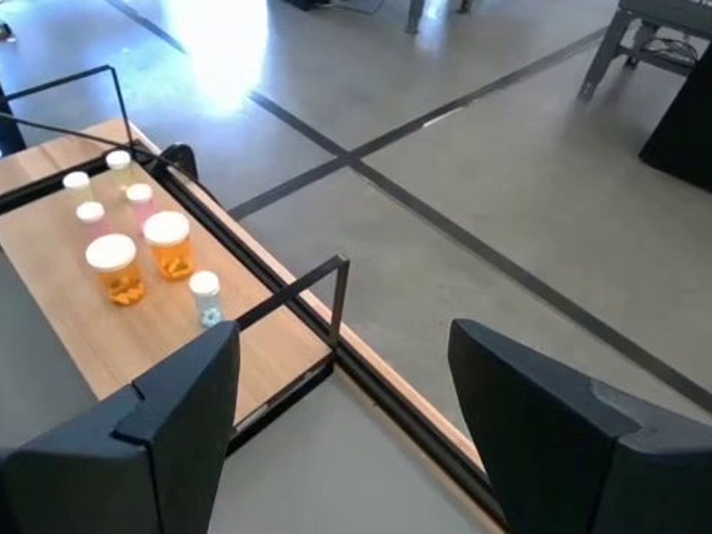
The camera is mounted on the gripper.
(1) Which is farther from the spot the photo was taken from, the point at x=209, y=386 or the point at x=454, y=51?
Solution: the point at x=454, y=51
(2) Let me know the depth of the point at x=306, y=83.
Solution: around 2.6 m
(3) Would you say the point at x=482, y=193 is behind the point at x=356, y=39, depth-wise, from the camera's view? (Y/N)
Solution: N
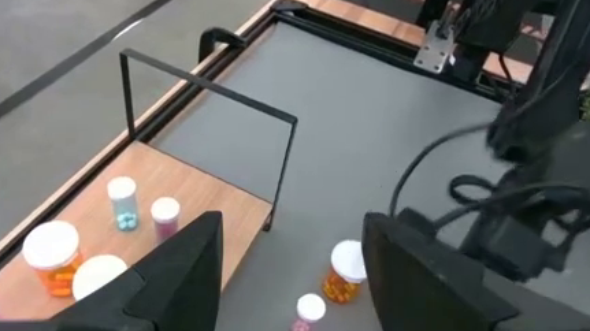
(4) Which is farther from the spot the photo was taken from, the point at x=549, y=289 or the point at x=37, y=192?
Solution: the point at x=37, y=192
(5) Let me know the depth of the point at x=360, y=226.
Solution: around 0.5 m
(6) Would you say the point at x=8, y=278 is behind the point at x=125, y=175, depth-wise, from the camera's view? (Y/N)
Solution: N
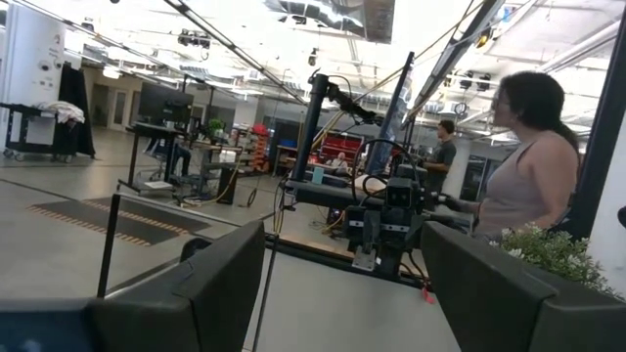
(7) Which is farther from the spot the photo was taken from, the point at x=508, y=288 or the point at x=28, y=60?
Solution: the point at x=28, y=60
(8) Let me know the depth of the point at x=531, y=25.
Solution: around 2.8 m
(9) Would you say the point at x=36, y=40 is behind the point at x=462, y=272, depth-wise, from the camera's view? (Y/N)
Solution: Y
